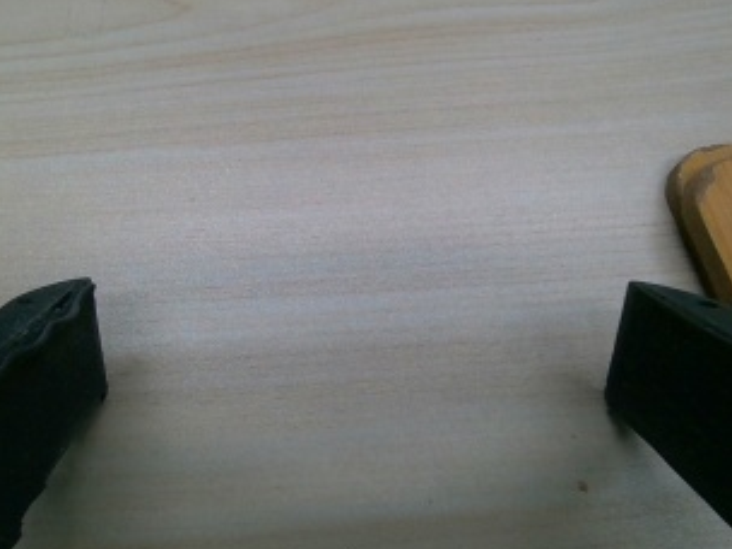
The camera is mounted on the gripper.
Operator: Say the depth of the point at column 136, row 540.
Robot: About 81 millimeters.
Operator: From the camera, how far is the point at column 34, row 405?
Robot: About 62 millimeters.
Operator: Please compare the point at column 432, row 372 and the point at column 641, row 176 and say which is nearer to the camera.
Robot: The point at column 432, row 372.
